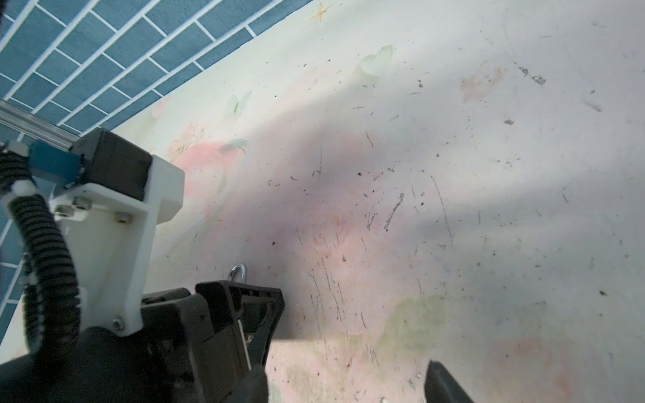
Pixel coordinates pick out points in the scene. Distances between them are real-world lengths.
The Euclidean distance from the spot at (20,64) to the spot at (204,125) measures 16.4 inches.
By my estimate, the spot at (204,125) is 16.0 inches from the camera.
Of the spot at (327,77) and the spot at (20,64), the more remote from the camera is the spot at (20,64).
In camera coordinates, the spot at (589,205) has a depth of 5.3 inches.
